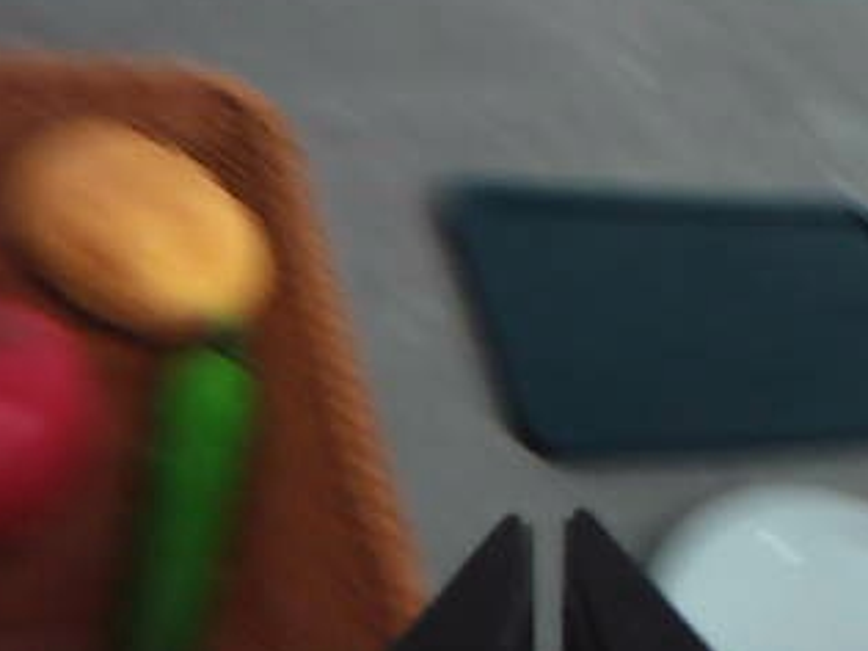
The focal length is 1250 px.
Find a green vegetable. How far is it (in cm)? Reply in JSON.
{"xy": [208, 393], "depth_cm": 40.4}
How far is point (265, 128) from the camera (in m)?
0.476
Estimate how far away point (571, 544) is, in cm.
11.2
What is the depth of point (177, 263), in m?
0.413
